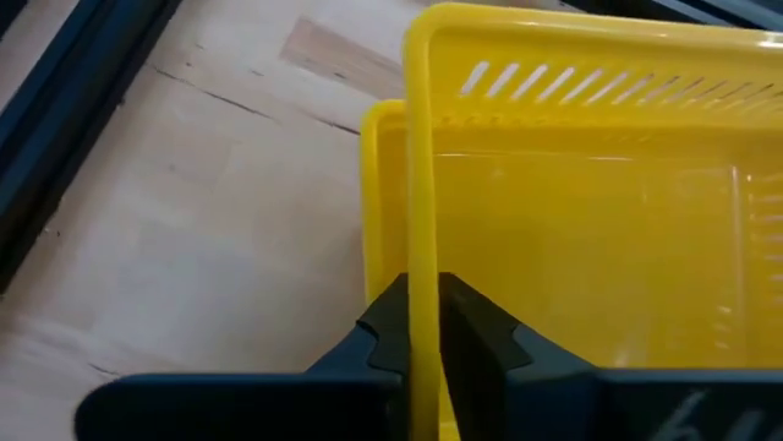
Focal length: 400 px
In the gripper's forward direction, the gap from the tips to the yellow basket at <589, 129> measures 48 millimetres.
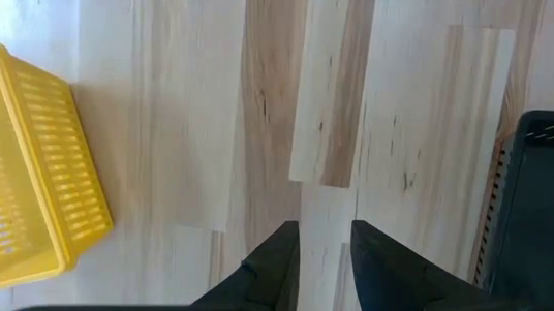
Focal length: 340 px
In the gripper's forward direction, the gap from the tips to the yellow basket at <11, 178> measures 167 millimetres.
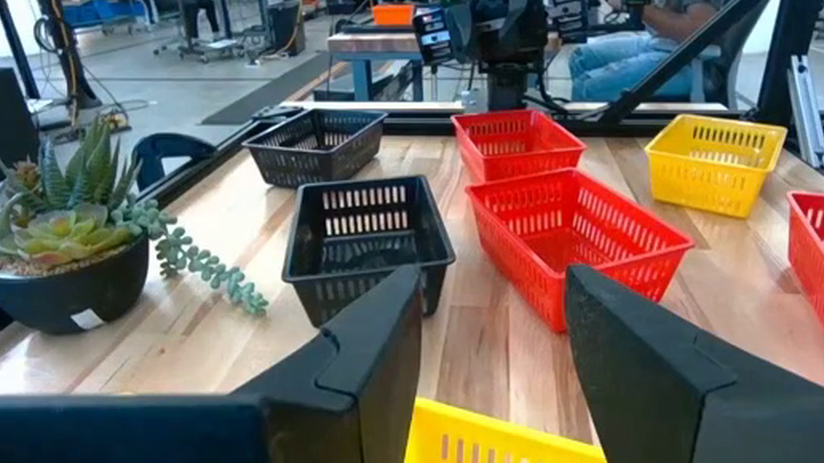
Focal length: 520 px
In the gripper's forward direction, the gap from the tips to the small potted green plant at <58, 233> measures 211 millimetres.
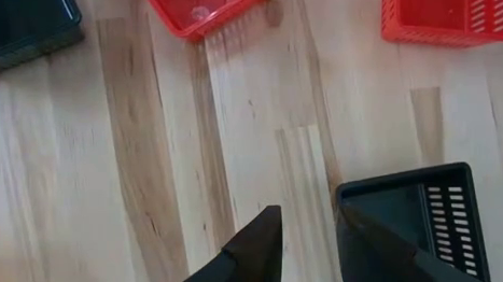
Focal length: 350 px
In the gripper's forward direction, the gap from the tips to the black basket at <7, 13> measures 209 millimetres.
